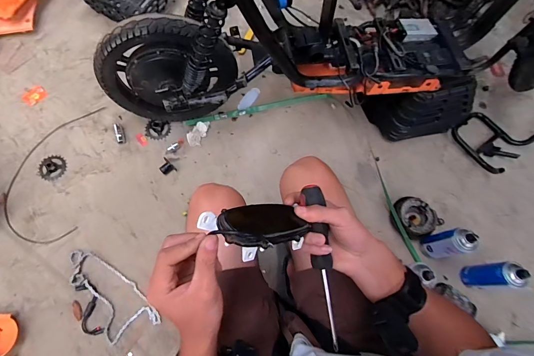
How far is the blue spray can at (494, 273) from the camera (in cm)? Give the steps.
Opposite edges: (459, 273), (530, 274)
True size: about 19.2 cm
Size in the image = sqrt((530 - 459)^2 + (274 - 273)^2) = 71 px
Focal length: about 310 px
Distance from the camera = focal length * true size / size in the image = 310 * 19.2 / 71 = 83.8 cm
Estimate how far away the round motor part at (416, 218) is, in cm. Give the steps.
Opposite edges: (396, 200), (429, 235)
True size: about 14.5 cm
Size in the image = sqrt((429 - 396)^2 + (235 - 200)^2) = 48 px
Distance from the camera = focal length * true size / size in the image = 310 * 14.5 / 48 = 93.6 cm
